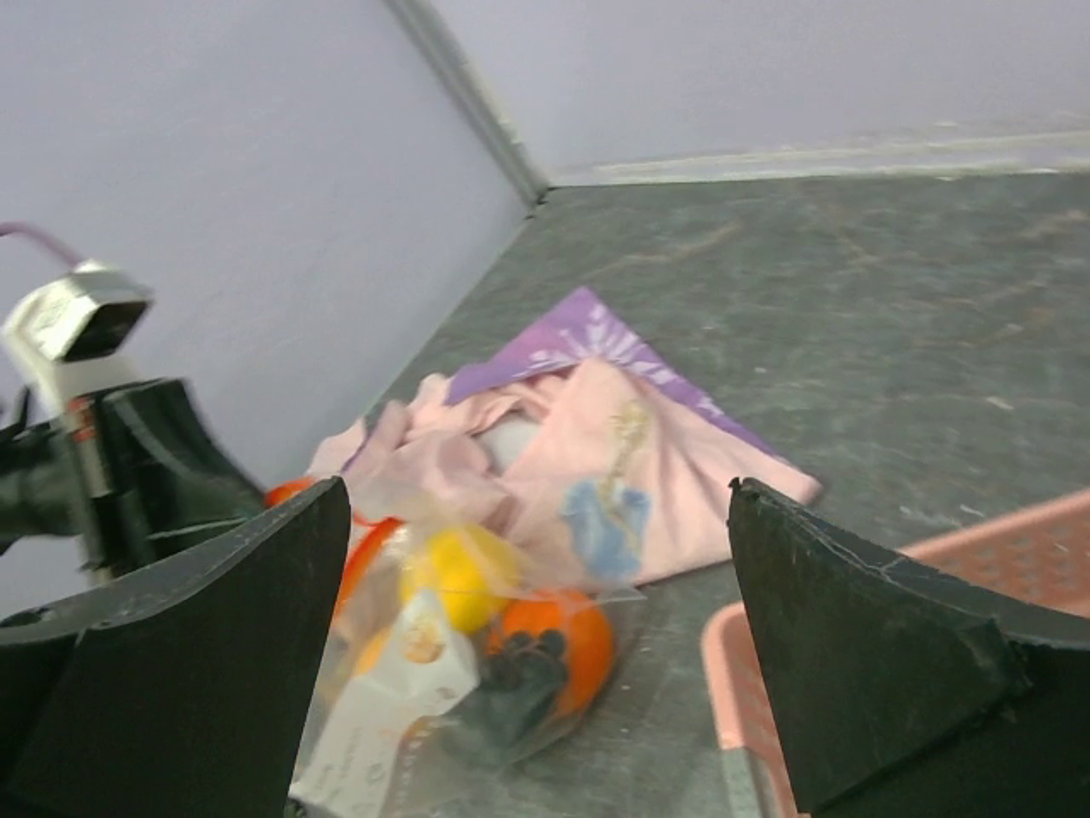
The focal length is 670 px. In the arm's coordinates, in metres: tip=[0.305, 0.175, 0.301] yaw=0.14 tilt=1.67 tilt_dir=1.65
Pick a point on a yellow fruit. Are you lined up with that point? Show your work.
Yellow fruit: at (464, 563)
Going straight down, the gripper lands at: (843, 807)
Error right in the image: about -0.167 m
Error up in the image: about 0.140 m
Image right, in the arm's axes = (cos(yaw), sin(yaw)) = (cos(0.14), sin(0.14)) = (0.990, 0.140)
Image up, in the arm's axes = (-sin(yaw), cos(yaw)) = (-0.140, 0.990)
Move = error right * image right + error up * image up = -0.167 * (0.990, 0.140) + 0.140 * (-0.140, 0.990) = (-0.185, 0.115) m
New position = tip + move = (0.305, 0.175) + (-0.185, 0.115) = (0.120, 0.290) m
Distance to move = sqrt((-0.185)^2 + 0.115^2) = 0.218 m
Lined up (within 0.02 m)? 0.218 >= 0.02, so no
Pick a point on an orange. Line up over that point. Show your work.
Orange: at (569, 612)
Going straight down, the gripper lands at: (843, 807)
Error right in the image: about -0.118 m
Error up in the image: about 0.114 m
Image right, in the arm's axes = (cos(yaw), sin(yaw)) = (cos(0.14), sin(0.14)) = (0.990, 0.140)
Image up, in the arm's axes = (-sin(yaw), cos(yaw)) = (-0.140, 0.990)
Move = error right * image right + error up * image up = -0.118 * (0.990, 0.140) + 0.114 * (-0.140, 0.990) = (-0.133, 0.096) m
New position = tip + move = (0.305, 0.175) + (-0.133, 0.096) = (0.172, 0.271) m
Distance to move = sqrt((-0.133)^2 + 0.096^2) = 0.164 m
Lined up already (within 0.02 m)? 0.164 >= 0.02, so no
